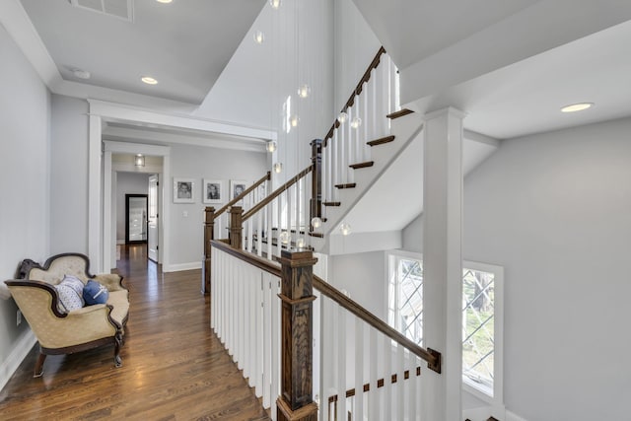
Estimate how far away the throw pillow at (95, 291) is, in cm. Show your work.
Endpoints: (82, 292), (108, 292)
Physical size ≈ 24.2 cm
Size in pixels = 108 - 82 = 26 px
Focal length ≈ 280 px
Distance = focal length × physical size / size in pixels = 280 × 24.2 / 26 = 260.6 cm
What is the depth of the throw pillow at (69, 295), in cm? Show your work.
Endpoints: (67, 274), (67, 312)
Physical size ≈ 32.0 cm
Size in pixels = 312 - 274 = 38 px
Distance = focal length × physical size / size in pixels = 280 × 32.0 / 38 = 235.8 cm
